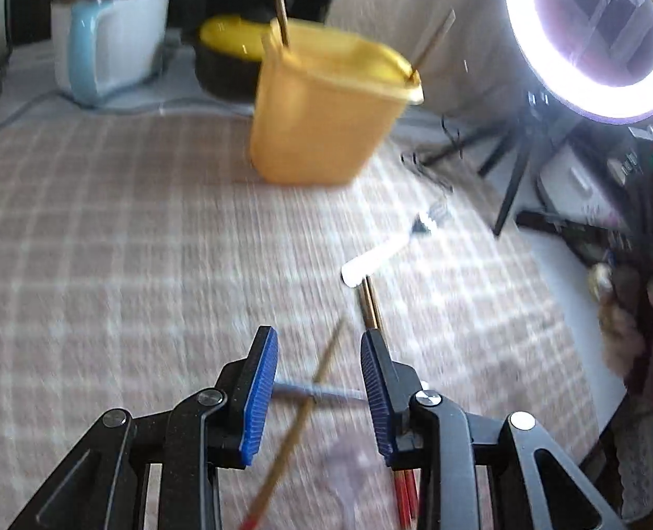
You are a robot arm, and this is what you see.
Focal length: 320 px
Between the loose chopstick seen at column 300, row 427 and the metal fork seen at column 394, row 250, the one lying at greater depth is the metal fork.
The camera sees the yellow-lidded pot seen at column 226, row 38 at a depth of 0.30 m.
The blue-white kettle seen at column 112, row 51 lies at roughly 0.25 m from the camera.
